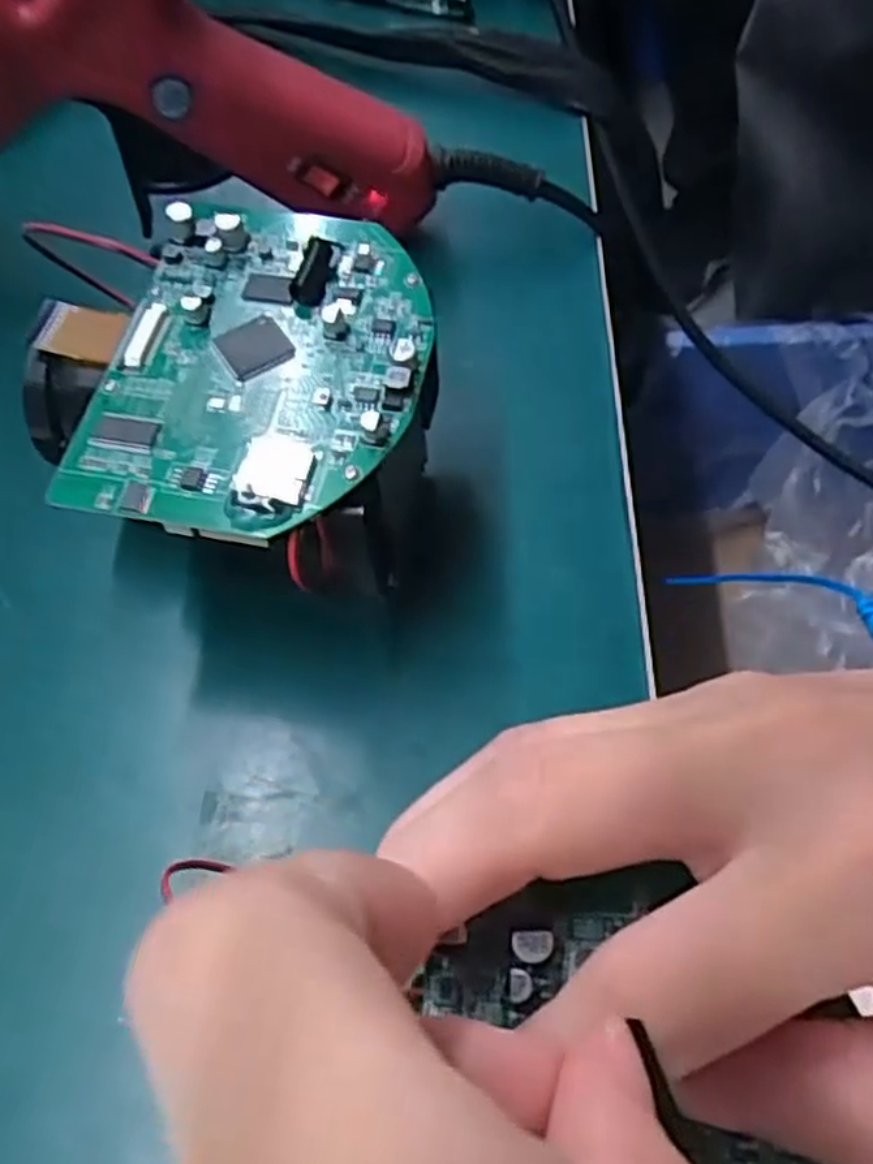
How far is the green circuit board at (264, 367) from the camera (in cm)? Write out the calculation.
Opposite edges: (95, 392), (430, 392)
True size ≈ 7.5 cm
Size in the image = 430 - 95 = 335 px
Focal length ≈ 930 px
Distance = focal length · true size / size in the image = 930 · 7.5 / 335 = 20.8 cm
